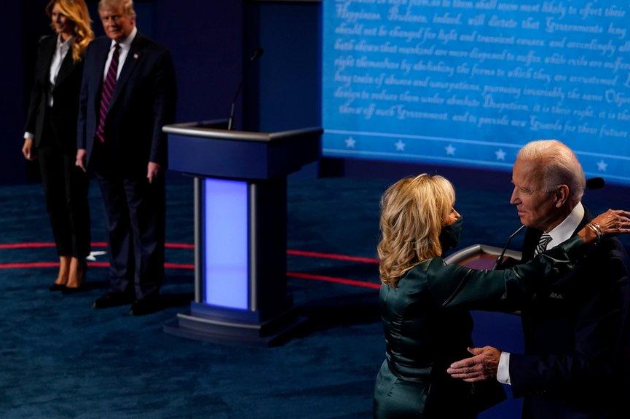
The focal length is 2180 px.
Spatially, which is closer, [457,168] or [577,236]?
[577,236]

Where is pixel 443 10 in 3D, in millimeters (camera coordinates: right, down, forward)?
(1145, -1769, 19390)

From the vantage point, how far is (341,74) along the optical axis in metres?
20.6

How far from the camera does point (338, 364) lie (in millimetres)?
11141

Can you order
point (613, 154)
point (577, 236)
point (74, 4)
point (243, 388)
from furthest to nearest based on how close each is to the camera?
point (613, 154), point (74, 4), point (243, 388), point (577, 236)

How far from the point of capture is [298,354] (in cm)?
1145

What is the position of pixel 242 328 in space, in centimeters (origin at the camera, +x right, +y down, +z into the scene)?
(-39, 64, 1178)

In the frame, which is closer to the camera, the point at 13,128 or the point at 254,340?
the point at 254,340

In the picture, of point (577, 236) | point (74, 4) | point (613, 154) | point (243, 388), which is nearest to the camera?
point (577, 236)

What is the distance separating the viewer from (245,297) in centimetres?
1186

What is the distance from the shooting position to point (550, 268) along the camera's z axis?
17.6 ft

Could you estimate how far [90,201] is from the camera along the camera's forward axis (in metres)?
19.5

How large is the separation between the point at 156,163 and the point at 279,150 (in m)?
1.15

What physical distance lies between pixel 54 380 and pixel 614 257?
19.1 feet

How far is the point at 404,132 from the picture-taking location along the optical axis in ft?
67.2

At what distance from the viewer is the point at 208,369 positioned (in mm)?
10992

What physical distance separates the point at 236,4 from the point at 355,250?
5.48 m

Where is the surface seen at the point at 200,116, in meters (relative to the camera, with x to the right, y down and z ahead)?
(-1.12, -0.91, 21.31)

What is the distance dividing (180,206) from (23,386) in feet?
28.4

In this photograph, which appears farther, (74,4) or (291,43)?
(291,43)

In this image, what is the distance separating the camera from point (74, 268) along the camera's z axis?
534 inches

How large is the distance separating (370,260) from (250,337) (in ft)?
12.4

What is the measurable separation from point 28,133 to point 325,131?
7657 millimetres
